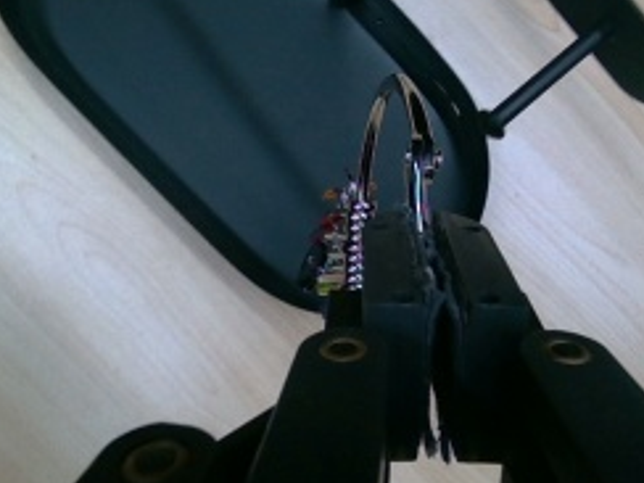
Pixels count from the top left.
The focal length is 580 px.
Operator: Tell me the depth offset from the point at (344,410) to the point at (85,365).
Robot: From the viewpoint, the point at (85,365) is farther than the point at (344,410) by approximately 26.7 cm.
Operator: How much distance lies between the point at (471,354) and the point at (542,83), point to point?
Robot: Taking depth into account, the point at (471,354) and the point at (542,83) are 8.8 cm apart.
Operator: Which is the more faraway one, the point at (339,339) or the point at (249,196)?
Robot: Between the point at (339,339) and the point at (249,196), the one lying at greater depth is the point at (249,196).
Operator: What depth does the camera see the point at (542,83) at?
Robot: The point at (542,83) is at a depth of 13.8 cm.
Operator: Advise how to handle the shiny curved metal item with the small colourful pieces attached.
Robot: Keep a steady, gentle grip on it so that it doesn't slip and the small attached pieces aren't crushed or snagged.
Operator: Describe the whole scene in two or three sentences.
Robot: A black two-jawed gripper reaches up from the bottom of the view, with a shiny curved metal item and a cluster of small colourful pieces at its jaws. Beyond it is a dark, tray-like object with rounded corners and a raised rim, with a dark rod joined to its side. Everything is seen against a pale surface with a wood-grain look.
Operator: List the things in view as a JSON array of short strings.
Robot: ["black gripper", "shiny curved metal item with small colourful pieces", "dark tray-like object with a raised rim", "dark rod", "pale wood-grain surface"]
